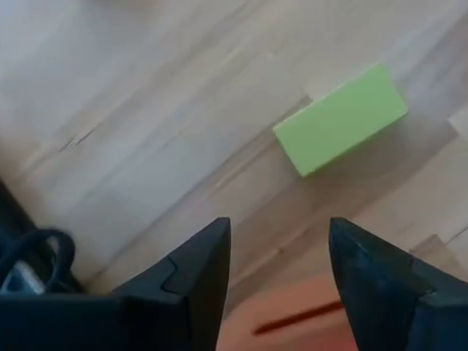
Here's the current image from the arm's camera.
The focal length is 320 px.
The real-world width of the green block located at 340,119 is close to 3 cm.
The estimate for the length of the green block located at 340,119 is 6 cm.
